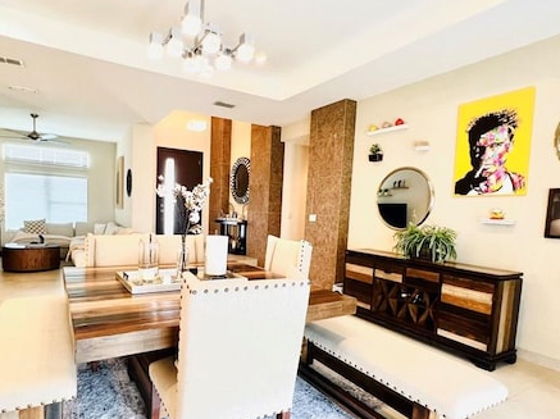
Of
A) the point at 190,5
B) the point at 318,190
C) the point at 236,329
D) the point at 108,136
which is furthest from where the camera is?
the point at 108,136

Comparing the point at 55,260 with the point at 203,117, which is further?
the point at 203,117

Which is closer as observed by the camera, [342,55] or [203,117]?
[342,55]

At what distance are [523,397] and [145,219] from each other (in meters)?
5.66

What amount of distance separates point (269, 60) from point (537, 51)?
7.94 ft

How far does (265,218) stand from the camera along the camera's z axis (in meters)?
6.48

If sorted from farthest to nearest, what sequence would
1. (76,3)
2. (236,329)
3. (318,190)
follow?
1. (318,190)
2. (76,3)
3. (236,329)

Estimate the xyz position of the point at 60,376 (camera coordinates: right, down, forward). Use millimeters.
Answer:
(-925, 701, 1254)

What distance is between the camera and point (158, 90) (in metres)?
4.16

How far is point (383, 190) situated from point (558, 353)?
7.29 ft

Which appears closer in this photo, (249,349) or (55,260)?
(249,349)

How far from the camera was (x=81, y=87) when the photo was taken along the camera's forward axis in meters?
4.10

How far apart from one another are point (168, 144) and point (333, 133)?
173 inches

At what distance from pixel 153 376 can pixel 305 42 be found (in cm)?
337

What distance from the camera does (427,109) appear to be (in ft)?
12.9

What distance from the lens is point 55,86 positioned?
160 inches

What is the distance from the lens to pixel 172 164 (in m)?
7.71

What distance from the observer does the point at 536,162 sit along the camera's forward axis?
10.2ft

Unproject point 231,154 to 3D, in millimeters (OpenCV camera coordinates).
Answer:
(-1218, -1274, 8022)

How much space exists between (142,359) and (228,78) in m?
3.31

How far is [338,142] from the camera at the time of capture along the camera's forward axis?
4.70 metres

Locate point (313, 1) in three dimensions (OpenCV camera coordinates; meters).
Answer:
(0.24, -1.67, 2.95)

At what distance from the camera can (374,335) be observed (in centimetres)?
206
